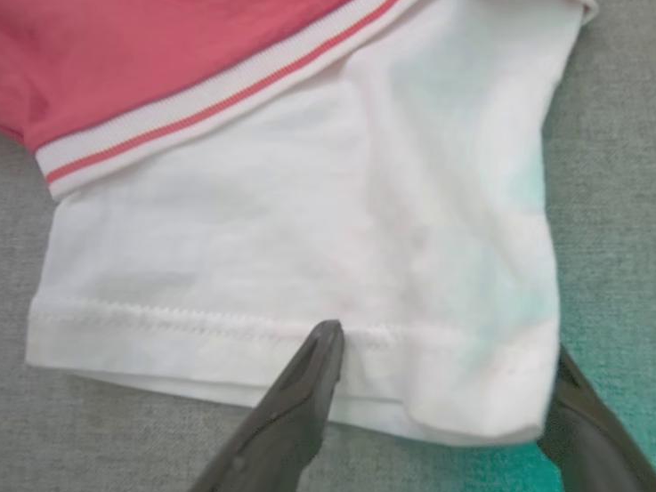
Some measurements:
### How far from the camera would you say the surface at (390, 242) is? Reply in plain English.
The camera's distance to the surface at (390, 242) comes out to 102 mm.

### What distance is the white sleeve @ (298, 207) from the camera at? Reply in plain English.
The z-distance from the camera to the white sleeve @ (298, 207) is 120 mm.

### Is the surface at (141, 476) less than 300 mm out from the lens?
Yep.

